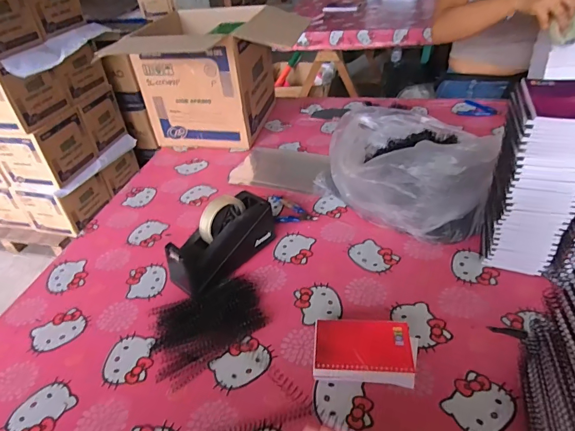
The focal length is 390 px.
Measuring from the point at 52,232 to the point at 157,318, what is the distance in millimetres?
2032

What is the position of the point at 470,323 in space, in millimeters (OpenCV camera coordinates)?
(282, 166, 602)

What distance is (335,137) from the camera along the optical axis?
2.954 feet

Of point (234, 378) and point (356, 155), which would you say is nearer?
point (234, 378)

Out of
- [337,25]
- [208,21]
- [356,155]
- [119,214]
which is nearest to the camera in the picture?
[356,155]

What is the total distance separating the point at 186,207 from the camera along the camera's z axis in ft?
3.011

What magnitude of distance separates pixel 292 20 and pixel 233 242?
72.3cm

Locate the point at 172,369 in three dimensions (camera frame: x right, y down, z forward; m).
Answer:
(-0.169, 0.228, 0.577)

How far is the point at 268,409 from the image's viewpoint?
0.521 metres

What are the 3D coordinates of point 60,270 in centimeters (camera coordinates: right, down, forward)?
(-44.9, 10.9, 77.3)

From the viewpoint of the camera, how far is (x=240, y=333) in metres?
0.614

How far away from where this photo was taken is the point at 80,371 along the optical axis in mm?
595

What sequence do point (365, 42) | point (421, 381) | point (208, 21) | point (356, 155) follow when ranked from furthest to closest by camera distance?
point (365, 42) → point (208, 21) → point (356, 155) → point (421, 381)

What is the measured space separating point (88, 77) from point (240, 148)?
1.600 m

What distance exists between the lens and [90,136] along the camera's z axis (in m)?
2.177

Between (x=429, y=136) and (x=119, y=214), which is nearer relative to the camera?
(x=429, y=136)

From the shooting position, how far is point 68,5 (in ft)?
6.520

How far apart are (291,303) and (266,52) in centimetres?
82.6

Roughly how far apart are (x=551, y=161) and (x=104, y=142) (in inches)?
91.57

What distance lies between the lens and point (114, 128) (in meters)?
2.416

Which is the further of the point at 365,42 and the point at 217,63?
the point at 365,42

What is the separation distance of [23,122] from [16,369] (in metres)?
1.599

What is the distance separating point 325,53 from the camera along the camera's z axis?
2.288 meters
